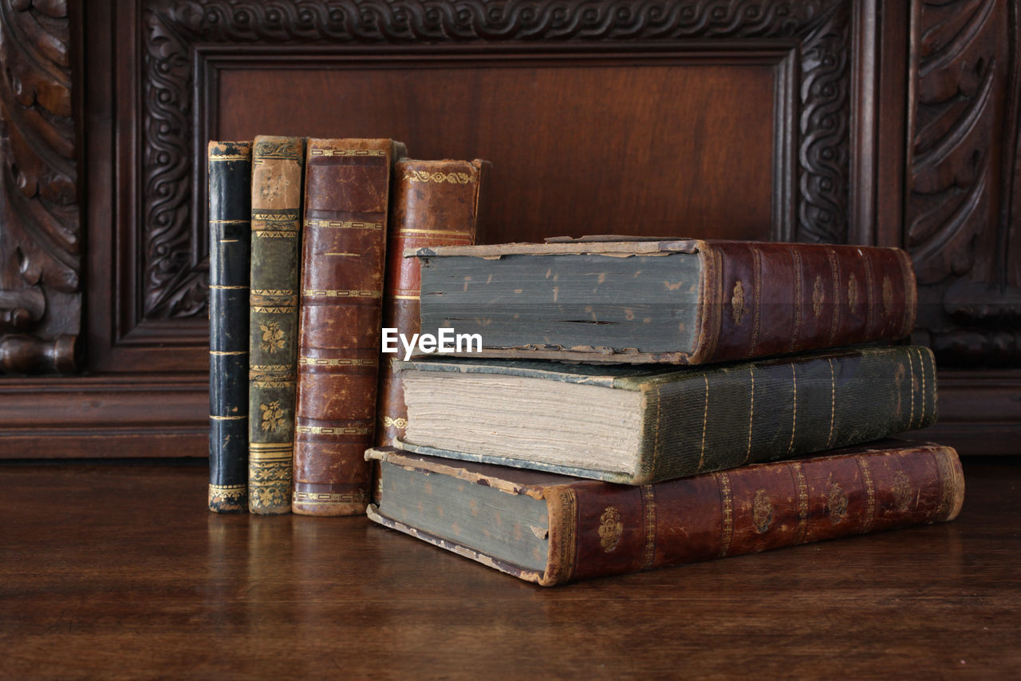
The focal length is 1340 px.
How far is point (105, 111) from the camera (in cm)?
86.2
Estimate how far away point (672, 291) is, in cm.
60.2
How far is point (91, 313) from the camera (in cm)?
86.3
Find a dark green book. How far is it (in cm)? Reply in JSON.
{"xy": [664, 411], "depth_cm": 59.2}
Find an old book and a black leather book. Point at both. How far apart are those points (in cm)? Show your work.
Old book: pixel (660, 510), depth ≈ 60.2 cm
Black leather book: pixel (230, 323), depth ≈ 70.1 cm
Gap across the image ≈ 23.0 cm
Depth gap = 70.1 - 60.2 = 9.9 cm
Straight-line distance = √(gap across the image² + depth gap²) = √(23.0² + 9.9²) = 25.0 cm
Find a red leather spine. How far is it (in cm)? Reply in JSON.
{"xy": [341, 320], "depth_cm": 69.6}
